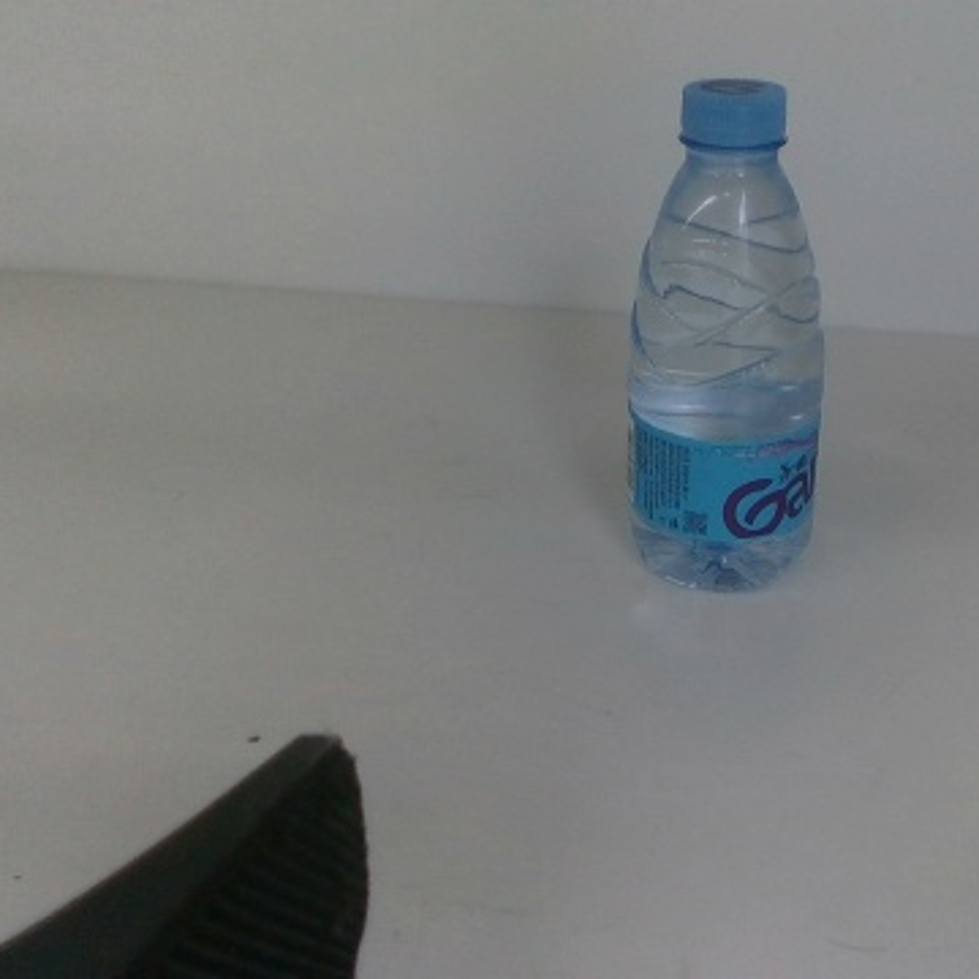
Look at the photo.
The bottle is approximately 0.061 m in width.
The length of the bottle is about 0.165 m.
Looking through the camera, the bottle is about 0.383 m away.
